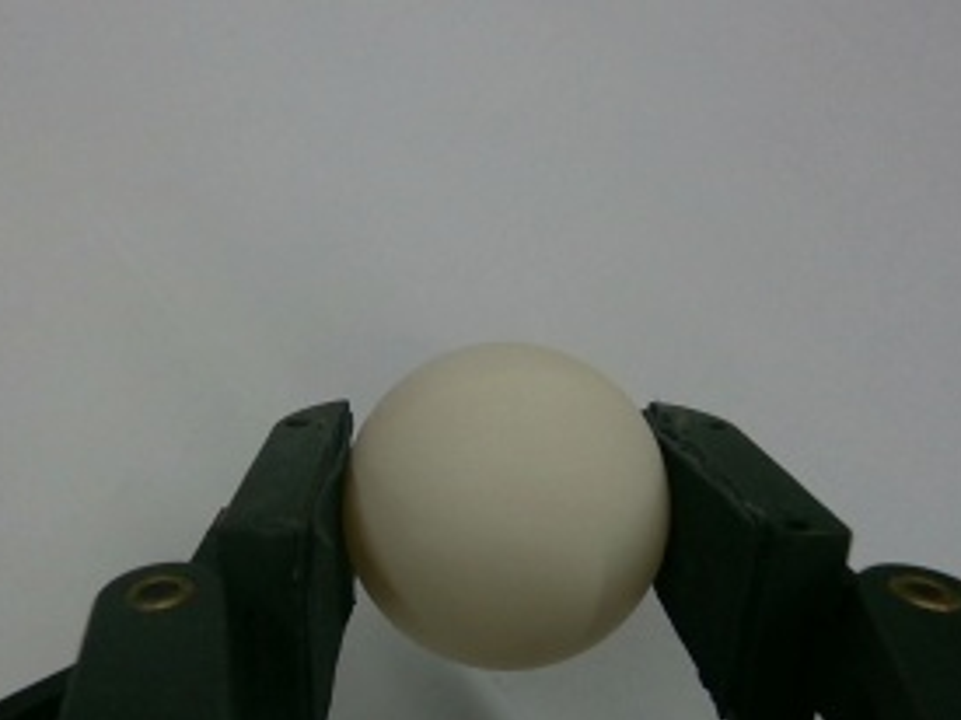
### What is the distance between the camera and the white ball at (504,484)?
Roughly 0.081 meters

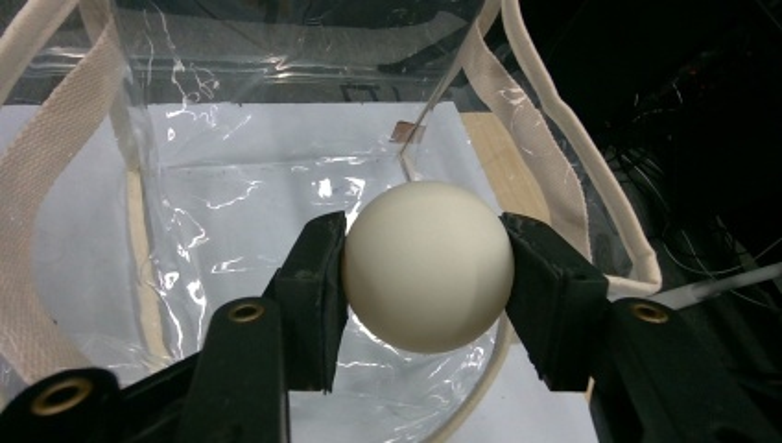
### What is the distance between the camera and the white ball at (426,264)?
Roughly 0.082 meters

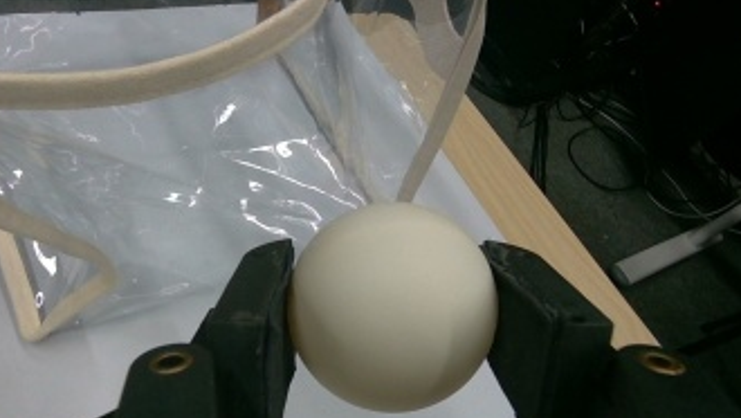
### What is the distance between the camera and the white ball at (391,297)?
Roughly 0.082 meters

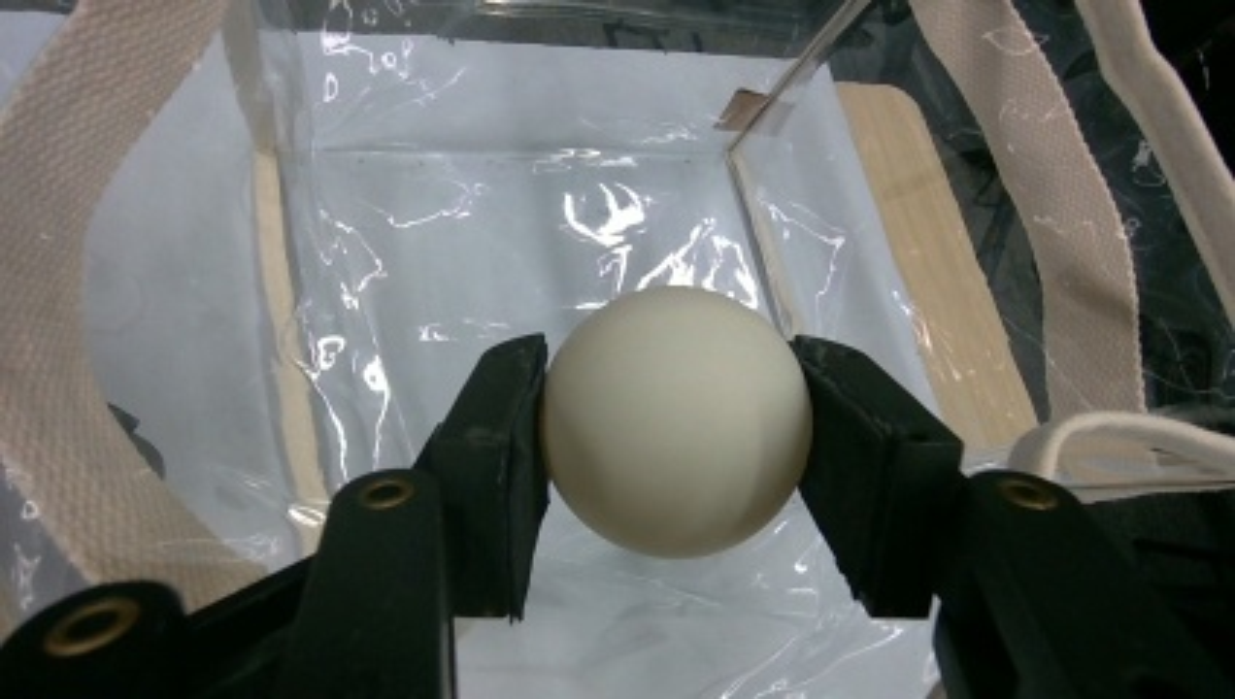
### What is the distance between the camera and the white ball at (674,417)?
Roughly 0.081 meters

